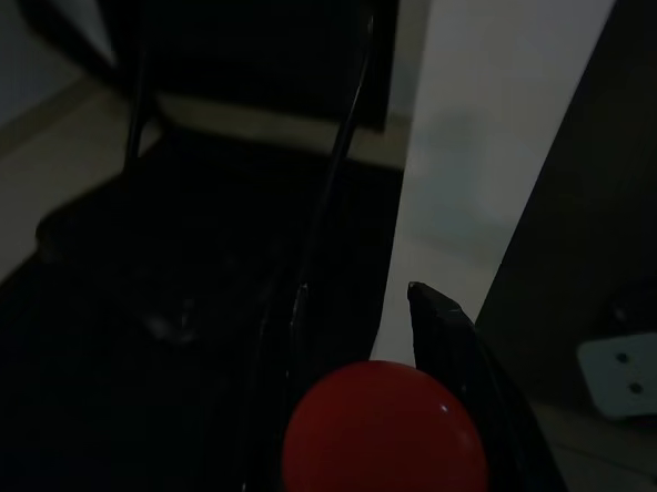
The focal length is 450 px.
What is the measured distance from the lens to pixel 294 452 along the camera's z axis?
0.06 meters

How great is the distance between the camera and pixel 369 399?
0.217 feet

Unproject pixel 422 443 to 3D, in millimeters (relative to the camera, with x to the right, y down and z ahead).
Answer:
(13, 27, 62)

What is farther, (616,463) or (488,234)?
(616,463)

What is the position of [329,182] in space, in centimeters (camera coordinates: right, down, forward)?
(0.0, -9.4, 67.3)

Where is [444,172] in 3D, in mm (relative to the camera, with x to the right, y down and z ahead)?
(144, -91, 562)

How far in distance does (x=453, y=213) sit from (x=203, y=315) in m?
0.37

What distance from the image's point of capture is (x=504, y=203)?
1.872ft

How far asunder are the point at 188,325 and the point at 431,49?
1.498ft

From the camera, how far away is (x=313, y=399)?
0.223 ft

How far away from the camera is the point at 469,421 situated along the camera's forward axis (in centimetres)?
6.6

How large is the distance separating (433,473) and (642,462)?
106.5 cm

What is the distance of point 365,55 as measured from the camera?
24.36 inches

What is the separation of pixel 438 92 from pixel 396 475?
1.636 ft

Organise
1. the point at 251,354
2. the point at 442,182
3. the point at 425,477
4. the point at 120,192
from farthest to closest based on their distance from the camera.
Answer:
1. the point at 120,192
2. the point at 442,182
3. the point at 251,354
4. the point at 425,477

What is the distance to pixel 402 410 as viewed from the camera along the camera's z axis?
6.5cm

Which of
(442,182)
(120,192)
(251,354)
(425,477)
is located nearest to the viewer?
(425,477)

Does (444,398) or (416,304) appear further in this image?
(416,304)

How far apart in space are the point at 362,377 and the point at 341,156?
0.62 m

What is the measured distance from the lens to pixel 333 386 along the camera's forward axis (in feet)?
0.23

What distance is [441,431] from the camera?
0.06 m

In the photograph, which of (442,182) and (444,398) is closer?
(444,398)
